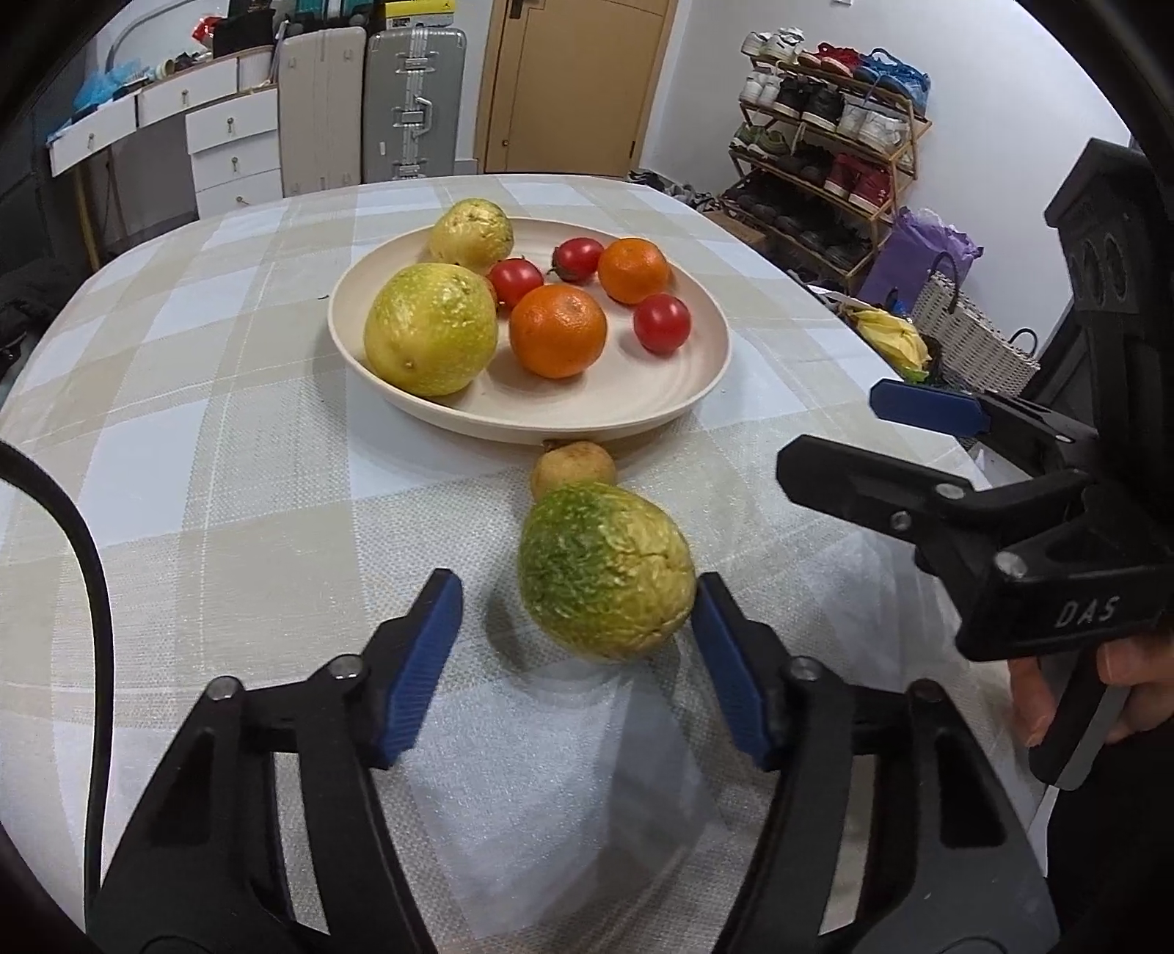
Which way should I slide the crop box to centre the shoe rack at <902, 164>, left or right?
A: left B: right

B

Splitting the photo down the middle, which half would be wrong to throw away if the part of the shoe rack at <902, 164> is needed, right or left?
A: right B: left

A

